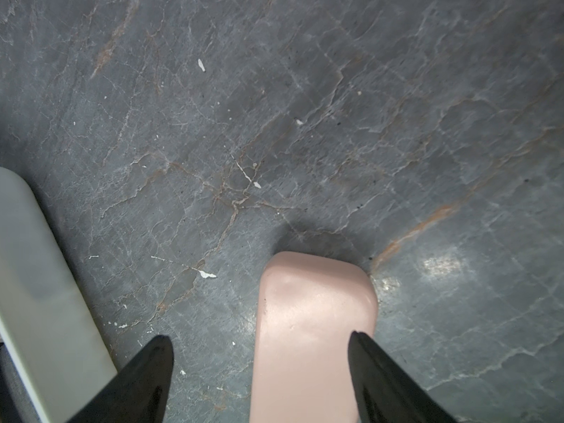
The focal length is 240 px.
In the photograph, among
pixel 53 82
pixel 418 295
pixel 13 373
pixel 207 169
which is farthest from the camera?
pixel 13 373

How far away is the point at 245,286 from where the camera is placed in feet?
0.609

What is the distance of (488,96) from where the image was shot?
13.0 cm

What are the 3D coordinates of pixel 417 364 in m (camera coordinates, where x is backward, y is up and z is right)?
(-0.163, -0.093, 0.087)

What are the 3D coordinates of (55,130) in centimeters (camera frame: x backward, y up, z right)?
(-21.3, 7.5, -22.3)

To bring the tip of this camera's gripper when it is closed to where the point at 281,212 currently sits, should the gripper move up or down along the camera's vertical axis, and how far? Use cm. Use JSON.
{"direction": "up", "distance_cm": 5.0}

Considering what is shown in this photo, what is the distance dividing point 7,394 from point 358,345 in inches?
16.35

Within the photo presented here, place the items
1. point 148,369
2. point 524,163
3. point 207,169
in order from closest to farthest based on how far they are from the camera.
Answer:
point 148,369
point 524,163
point 207,169

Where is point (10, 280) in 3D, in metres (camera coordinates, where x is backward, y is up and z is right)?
(-0.180, -0.055, -0.231)

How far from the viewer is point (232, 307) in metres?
0.192

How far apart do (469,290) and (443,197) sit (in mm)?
53

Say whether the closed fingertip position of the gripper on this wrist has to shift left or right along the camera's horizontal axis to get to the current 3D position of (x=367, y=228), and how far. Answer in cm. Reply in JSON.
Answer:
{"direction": "right", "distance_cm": 6.2}

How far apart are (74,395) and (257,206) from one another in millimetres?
227

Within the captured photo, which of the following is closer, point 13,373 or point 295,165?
point 295,165

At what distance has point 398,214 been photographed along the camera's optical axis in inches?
5.91

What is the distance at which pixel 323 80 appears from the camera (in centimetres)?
14.8

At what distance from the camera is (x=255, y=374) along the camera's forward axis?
0.160m

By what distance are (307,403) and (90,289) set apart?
9.40 inches

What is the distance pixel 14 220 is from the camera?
0.202m

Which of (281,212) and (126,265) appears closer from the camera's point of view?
(281,212)

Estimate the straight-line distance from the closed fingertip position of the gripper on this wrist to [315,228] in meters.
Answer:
0.085

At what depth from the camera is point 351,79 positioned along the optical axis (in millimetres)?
144

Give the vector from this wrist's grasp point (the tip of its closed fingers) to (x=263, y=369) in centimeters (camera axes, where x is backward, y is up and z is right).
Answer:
(-6.2, -4.7, -0.5)

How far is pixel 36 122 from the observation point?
0.219 metres

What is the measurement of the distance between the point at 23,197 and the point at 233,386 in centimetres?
27.1

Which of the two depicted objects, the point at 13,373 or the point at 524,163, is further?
the point at 13,373

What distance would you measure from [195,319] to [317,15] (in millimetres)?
229
